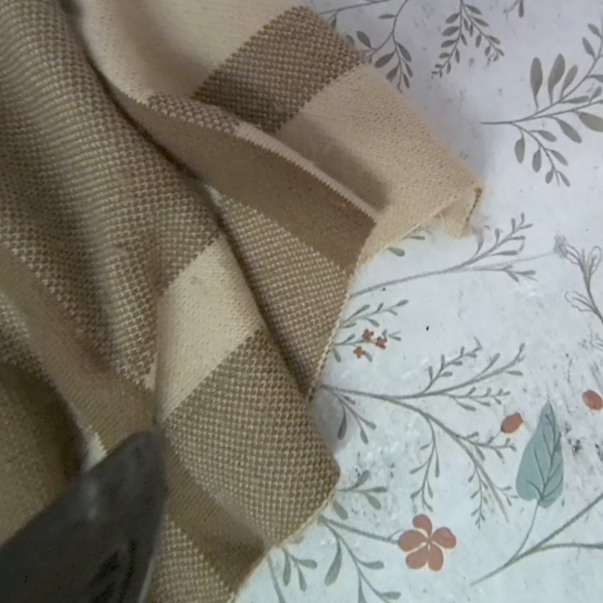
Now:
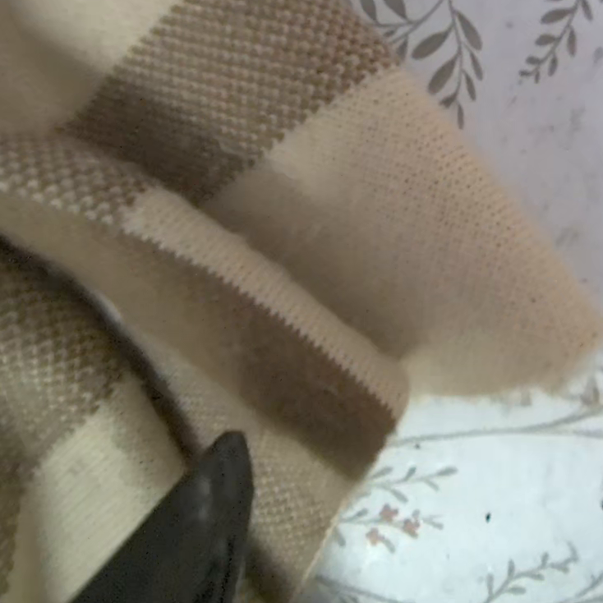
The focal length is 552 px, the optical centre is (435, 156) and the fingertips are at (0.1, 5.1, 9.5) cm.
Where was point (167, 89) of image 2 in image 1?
[246, 80]
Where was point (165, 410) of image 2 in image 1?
[239, 258]
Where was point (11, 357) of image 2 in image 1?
[174, 203]
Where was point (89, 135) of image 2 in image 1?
[206, 99]
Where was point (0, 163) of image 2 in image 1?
[171, 104]
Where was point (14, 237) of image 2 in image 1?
[171, 146]
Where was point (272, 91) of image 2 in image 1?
[305, 75]
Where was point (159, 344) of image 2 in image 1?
[243, 209]
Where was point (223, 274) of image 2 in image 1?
[286, 157]
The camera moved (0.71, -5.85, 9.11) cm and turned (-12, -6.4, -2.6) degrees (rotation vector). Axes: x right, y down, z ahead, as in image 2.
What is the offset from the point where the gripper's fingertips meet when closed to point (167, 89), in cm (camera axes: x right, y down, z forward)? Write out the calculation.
Same point in image 1: (246, 80)
Lens distortion: small
With the camera's turn undone = (246, 80) rotated by (12, 6.4, 2.6) degrees = (311, -46)
Disparity in x = 311 - 167 = 144 px
Pixels from centre = 311 - 435 = -124 px
Depth = (focal length * move right - pixels from centre * move ahead) / disparity = (552 * 0.71 - (-124) * 9.11) / 144 = (391.92 - (-1129.64)) / 144 = 1521.56 / 144 = 10.6 cm
Right of the camera = (x - centre x) * depth / focal length = (167 - 435) * 10.6 / 552 = -5.1 cm
Down from the camera = (y - centre y) * depth / focal length = (89 - 156) * 10.6 / 552 = -1.3 cm
From the fingertips = (right, down, depth) - fingertips = (-5.1, -1.3, 10.6) - (0.1, 5.1, 9.5) = (-5.2, -6.4, 1.1) cm
Would the fingertips close on that exact spot? no
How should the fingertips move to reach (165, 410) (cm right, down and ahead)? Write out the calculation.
Same point in image 1: (239, 258)
Lens distortion: small
With the camera's turn undone = (239, 258) rotated by (12, 6.4, 2.6) degrees = (307, 133)
Disparity in y = 133 - 410 = -277 px
Pixels from centre = 133 - 156 = -23 px
Depth = (focal length * move down - pixels from centre * move ahead) / disparity = (552 * (-5.85) - (-23) * 9.11) / (-277) = (-3229.2 - (-209.53)) / (-277) = -3019.67 / (-277) = 10.9 cm
Right of the camera ~ -5.3 cm
Down from the camera ~ 4.7 cm
From the fingertips = (right, down, depth) - fingertips = (-5.3, 4.7, 10.9) - (0.1, 5.1, 9.5) = (-5.4, -0.4, 1.4) cm
Would the fingertips close on that exact spot? no
